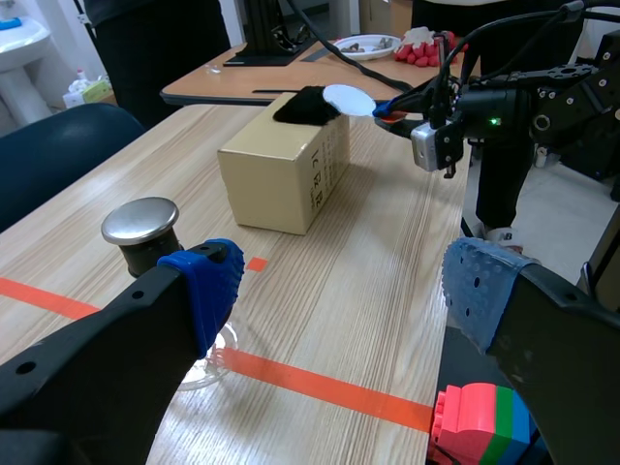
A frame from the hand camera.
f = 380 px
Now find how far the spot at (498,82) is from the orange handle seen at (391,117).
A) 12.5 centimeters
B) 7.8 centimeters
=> A
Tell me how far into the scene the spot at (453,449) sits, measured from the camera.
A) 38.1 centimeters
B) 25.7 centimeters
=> B
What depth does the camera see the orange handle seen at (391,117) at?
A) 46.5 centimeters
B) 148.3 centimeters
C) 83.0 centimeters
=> A
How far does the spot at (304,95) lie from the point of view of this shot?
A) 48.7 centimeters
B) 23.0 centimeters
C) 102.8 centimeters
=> A
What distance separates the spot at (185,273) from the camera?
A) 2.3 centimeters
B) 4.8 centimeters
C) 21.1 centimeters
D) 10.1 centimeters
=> D
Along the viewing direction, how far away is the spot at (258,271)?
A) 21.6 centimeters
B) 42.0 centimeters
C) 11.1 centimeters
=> B
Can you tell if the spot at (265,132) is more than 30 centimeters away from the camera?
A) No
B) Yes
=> B
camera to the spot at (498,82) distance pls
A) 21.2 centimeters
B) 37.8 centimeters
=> B
